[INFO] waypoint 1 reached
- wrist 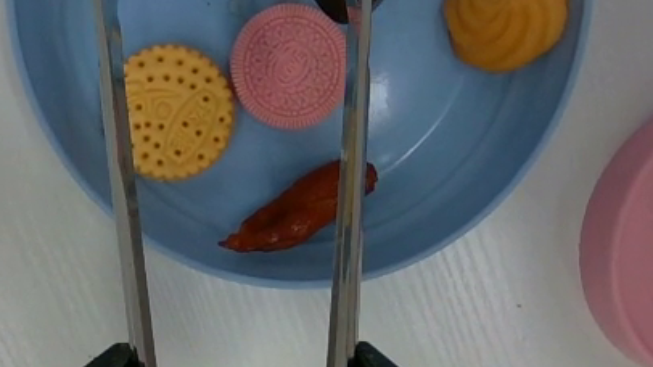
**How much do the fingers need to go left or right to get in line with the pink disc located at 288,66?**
It's 0.017 m right.

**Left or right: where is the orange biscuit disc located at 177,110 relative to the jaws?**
The answer is left.

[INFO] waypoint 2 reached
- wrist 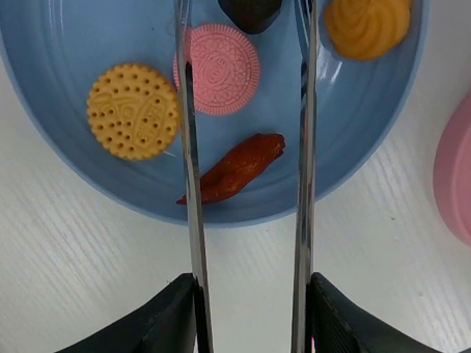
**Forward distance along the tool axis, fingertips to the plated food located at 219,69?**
Still 0.113 m.

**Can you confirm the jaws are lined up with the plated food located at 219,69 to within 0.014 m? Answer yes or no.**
No.

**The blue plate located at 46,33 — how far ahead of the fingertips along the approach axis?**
0.118 m or so.

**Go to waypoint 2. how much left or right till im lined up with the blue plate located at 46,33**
My estimate is 0.101 m left.

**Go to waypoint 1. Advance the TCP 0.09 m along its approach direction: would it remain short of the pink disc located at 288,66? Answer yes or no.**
Yes.

